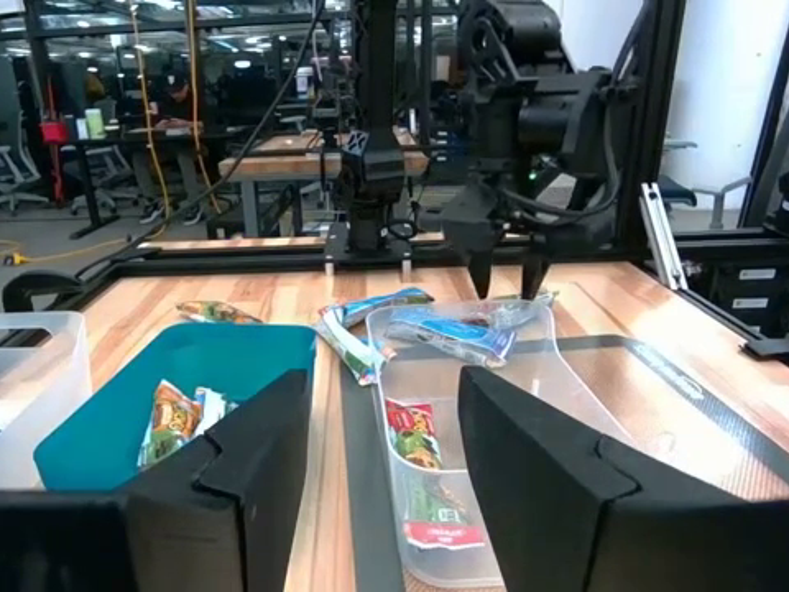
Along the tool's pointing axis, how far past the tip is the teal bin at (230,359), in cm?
30.1

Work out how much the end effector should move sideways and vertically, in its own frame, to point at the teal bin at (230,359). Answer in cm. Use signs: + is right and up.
(-10.1, -14.0)

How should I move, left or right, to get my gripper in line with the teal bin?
left

